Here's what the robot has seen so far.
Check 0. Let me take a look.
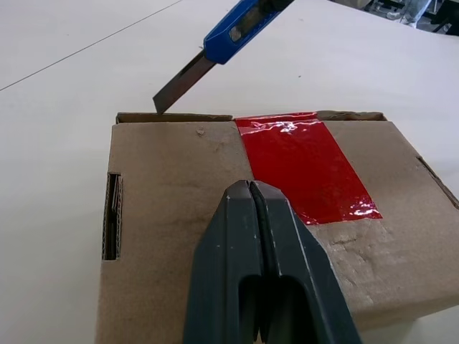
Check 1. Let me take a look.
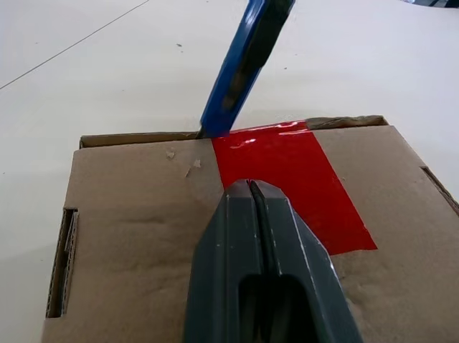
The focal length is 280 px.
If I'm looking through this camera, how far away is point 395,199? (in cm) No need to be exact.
11
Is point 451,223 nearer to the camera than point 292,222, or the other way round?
point 292,222
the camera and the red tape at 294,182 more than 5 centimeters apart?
yes
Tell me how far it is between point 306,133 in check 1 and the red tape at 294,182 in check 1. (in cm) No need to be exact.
3
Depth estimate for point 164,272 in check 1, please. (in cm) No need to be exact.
8
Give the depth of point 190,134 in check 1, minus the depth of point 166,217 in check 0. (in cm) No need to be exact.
2
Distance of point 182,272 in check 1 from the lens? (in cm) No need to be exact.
8
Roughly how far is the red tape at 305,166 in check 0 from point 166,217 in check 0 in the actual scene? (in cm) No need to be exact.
6
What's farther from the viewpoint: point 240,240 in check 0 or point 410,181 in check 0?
point 410,181 in check 0
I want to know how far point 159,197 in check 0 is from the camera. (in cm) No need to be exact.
11
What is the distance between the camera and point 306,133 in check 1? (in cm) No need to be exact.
13
